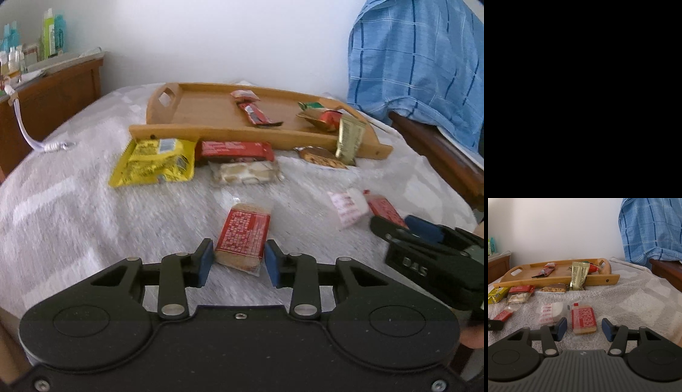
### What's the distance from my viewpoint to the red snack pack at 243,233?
~16.3 centimetres

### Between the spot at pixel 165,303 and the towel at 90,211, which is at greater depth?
The towel at 90,211

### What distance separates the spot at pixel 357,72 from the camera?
~56.6 centimetres

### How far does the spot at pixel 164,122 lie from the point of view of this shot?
~27.9 centimetres

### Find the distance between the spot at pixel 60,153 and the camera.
~24.5 centimetres

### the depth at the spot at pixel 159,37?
~55.1 centimetres

